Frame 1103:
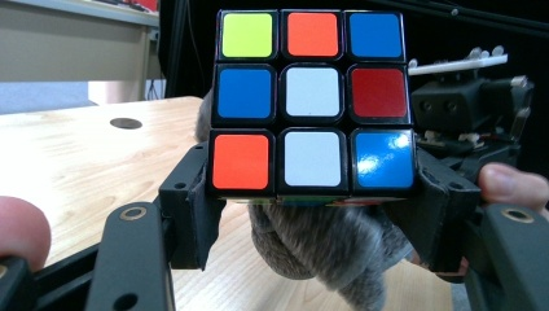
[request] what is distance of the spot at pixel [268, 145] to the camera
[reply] approx. 0.082 meters
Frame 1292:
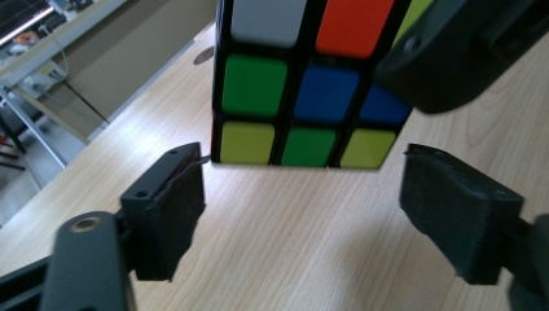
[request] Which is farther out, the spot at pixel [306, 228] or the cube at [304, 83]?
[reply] the spot at pixel [306, 228]
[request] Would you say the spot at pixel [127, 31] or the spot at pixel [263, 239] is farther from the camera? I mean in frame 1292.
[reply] the spot at pixel [127, 31]
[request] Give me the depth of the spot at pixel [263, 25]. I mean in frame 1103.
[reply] approx. 0.090 meters
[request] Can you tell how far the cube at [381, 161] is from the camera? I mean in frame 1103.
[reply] approx. 0.081 meters
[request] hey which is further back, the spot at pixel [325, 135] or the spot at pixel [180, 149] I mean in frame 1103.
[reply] the spot at pixel [180, 149]
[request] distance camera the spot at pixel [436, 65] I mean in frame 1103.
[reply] approx. 0.192 meters
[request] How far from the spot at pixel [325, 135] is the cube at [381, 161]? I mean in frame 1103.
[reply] approx. 0.018 meters
